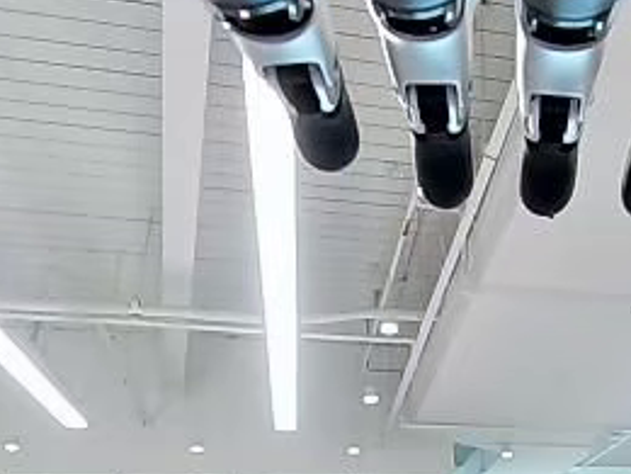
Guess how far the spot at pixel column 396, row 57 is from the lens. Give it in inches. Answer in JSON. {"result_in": 6.2}
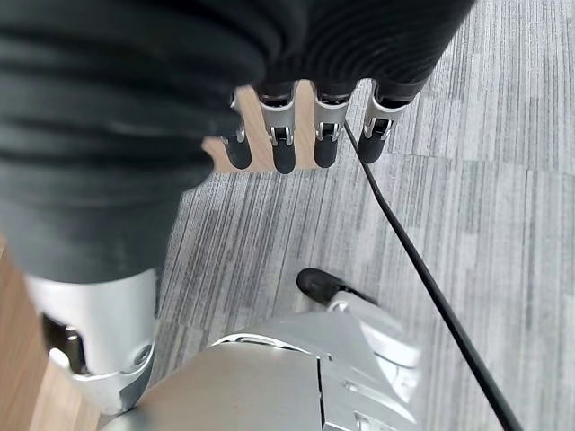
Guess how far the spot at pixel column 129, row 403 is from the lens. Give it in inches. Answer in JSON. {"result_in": 3.3}
